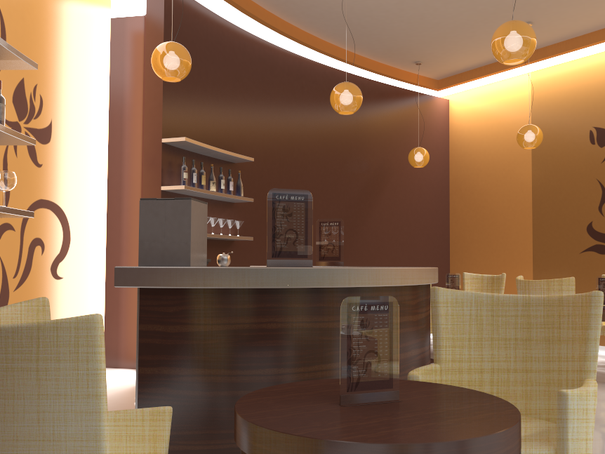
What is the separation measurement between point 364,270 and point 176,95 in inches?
141

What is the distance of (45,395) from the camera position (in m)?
1.19

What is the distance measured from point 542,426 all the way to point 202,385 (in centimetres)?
152

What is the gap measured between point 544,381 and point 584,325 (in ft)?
1.11

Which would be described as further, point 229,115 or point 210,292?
point 229,115

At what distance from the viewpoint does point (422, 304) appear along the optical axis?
148 inches

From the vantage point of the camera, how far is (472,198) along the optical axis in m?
9.60

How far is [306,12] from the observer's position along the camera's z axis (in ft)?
23.5

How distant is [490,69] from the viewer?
8894 mm

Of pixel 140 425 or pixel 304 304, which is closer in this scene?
pixel 140 425

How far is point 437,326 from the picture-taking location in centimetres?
277

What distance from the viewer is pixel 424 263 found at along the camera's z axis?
31.4 ft

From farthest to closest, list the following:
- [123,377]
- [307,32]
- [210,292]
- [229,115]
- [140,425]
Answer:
1. [307,32]
2. [229,115]
3. [123,377]
4. [210,292]
5. [140,425]

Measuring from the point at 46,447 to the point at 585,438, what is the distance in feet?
6.04

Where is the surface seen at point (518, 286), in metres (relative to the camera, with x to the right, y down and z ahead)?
(2.05, 0.57, 5.88)

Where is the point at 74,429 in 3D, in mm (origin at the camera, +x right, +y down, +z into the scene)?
(-434, 387, 1189)

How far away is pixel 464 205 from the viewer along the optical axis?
9738mm

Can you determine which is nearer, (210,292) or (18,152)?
(210,292)

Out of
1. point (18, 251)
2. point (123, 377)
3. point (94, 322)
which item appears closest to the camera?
point (94, 322)

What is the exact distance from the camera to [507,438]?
5.38 feet

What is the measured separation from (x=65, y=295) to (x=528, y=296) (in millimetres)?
4261

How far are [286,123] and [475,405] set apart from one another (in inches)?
244

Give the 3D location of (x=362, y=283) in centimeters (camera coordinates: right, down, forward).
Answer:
(31, 29, 320)
